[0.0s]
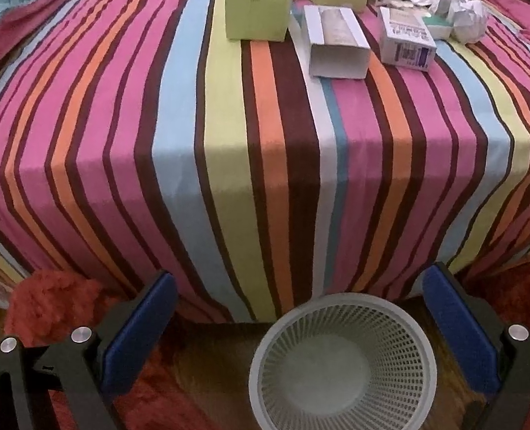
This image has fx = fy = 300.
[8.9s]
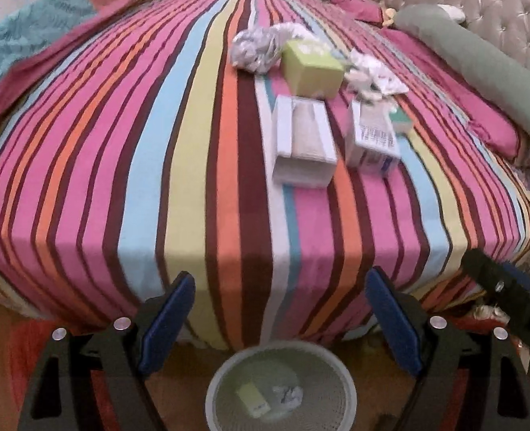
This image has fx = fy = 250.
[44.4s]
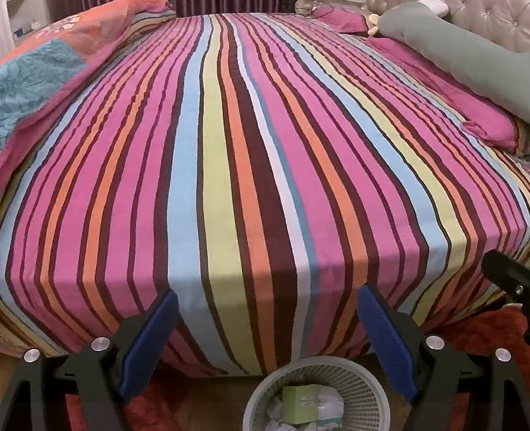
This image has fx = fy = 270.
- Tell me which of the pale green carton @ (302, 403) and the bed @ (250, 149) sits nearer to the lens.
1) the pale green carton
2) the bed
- 2) the bed
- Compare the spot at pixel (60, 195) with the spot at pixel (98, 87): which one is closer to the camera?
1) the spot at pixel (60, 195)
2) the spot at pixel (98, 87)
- 1) the spot at pixel (60, 195)
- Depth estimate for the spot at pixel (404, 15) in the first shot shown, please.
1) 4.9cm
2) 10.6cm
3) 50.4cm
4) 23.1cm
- 4) 23.1cm
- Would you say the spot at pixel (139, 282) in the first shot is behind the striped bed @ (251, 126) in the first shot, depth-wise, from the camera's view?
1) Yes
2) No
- 1) Yes
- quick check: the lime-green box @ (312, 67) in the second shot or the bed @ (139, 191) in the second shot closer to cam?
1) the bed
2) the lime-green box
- 1) the bed
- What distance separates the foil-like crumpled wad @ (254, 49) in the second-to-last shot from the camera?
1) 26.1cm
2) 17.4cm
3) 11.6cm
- 1) 26.1cm
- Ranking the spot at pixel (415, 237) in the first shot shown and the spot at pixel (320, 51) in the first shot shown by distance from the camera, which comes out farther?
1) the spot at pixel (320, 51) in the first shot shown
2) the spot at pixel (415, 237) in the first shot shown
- 2) the spot at pixel (415, 237) in the first shot shown
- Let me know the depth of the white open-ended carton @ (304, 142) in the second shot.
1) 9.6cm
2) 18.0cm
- 2) 18.0cm
